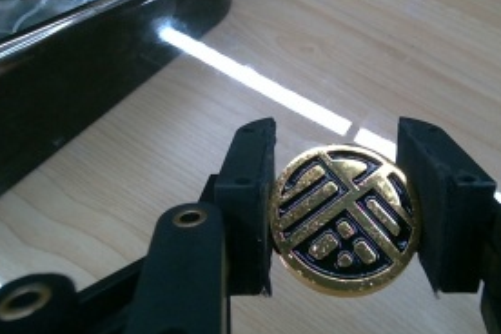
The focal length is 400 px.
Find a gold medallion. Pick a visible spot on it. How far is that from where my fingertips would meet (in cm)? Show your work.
Where the fingertips would meet: at (333, 144), depth ~ 11.2 cm
Gold medallion: at (343, 215), depth ~ 8.4 cm
Ahead = object depth - fingertip depth = 8.4 - 11.2 = -2.8 cm
Right of the fingertips ~ 0.0 cm
Down from the fingertips ~ 1.3 cm
Distance = sqrt(ahead**2 + right**2 + down**2) = sqrt((-2.8)**2 + 0.0**2 + 1.3**2) = 3.1 cm
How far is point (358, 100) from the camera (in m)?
0.256
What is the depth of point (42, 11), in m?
0.196
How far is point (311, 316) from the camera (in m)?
0.183
